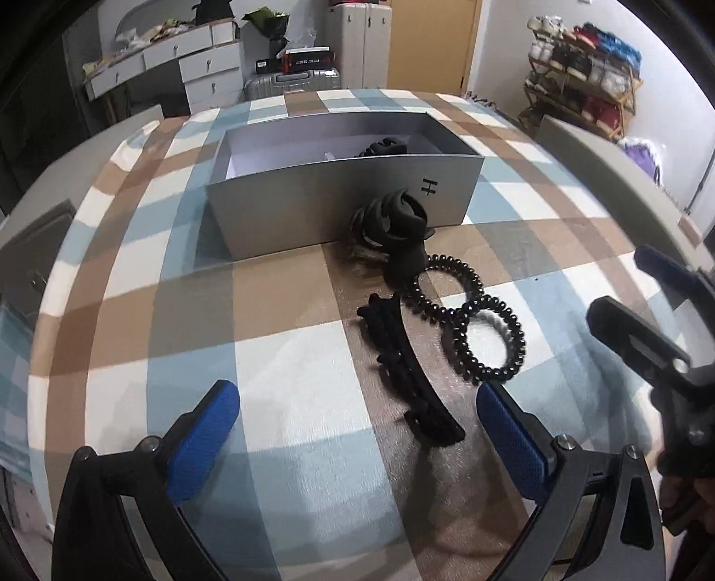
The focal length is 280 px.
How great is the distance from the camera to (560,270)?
0.645ft

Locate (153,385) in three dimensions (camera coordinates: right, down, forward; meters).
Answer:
(-0.122, 0.055, 0.129)

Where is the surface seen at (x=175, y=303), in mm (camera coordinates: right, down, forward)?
(-124, 8, 164)

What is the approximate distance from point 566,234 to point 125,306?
0.401 metres

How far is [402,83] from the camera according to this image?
1.786 m

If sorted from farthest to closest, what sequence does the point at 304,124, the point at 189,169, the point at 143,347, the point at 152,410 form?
1. the point at 189,169
2. the point at 304,124
3. the point at 143,347
4. the point at 152,410

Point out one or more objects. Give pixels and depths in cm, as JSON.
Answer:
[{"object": "open grey box", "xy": [339, 197], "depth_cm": 17.0}]

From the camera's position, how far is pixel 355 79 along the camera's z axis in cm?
128.2

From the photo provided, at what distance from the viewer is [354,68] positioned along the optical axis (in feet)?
4.026

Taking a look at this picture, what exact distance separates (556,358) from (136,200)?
0.426 m

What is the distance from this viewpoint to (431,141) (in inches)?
8.90

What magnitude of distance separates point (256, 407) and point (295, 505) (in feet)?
0.178

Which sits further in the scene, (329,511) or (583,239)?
(583,239)

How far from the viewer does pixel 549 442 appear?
0.062 m

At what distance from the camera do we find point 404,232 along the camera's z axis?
0.517 feet

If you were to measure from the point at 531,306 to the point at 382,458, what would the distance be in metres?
0.143

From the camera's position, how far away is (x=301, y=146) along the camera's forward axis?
0.732 feet

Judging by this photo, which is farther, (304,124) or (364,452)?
(304,124)
